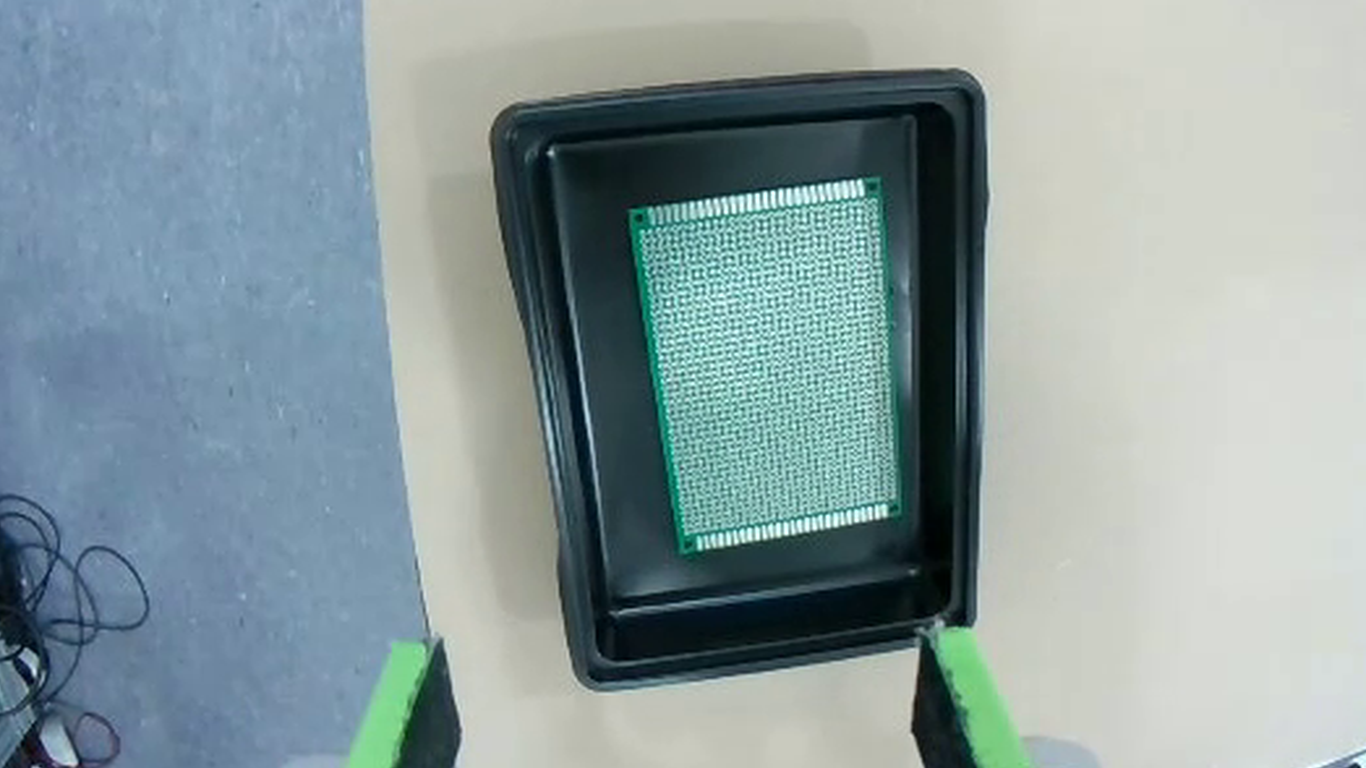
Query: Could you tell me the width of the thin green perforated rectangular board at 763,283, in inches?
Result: 3.1 inches.
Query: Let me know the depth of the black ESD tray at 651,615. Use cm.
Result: 31.9 centimetres.
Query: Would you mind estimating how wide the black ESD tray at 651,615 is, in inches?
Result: 5.1 inches.
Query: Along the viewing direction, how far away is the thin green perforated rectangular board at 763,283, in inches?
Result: 11.5 inches.
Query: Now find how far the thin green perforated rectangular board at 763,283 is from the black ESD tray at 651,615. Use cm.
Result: 12.1 centimetres.
